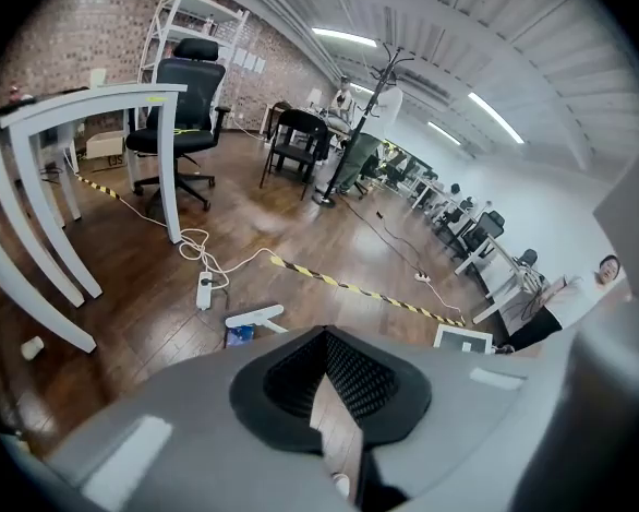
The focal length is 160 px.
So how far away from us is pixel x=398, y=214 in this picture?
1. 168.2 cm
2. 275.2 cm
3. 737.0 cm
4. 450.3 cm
2. 275.2 cm
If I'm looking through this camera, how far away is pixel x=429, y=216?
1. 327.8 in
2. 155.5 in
2. 155.5 in
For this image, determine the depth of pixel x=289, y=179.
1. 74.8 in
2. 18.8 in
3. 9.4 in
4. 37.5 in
1. 74.8 in
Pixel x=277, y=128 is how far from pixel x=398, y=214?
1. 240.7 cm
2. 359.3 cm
1. 240.7 cm
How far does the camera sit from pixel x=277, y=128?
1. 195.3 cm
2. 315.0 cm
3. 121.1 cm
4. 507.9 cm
3. 121.1 cm
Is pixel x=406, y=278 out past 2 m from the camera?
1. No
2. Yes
1. No
